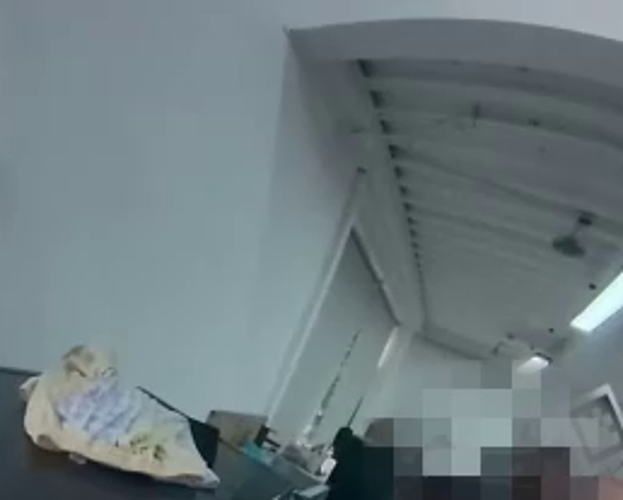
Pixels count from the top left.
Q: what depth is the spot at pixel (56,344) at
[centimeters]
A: Roughly 82.2 centimeters
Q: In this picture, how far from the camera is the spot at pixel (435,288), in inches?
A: Roughly 185.1 inches
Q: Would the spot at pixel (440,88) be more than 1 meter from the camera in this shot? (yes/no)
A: Yes
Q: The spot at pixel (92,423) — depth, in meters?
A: Roughly 0.370 meters
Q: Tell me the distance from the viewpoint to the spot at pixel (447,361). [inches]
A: Roughly 207.5 inches
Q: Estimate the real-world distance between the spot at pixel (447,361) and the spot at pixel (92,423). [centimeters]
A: Roughly 554.5 centimeters
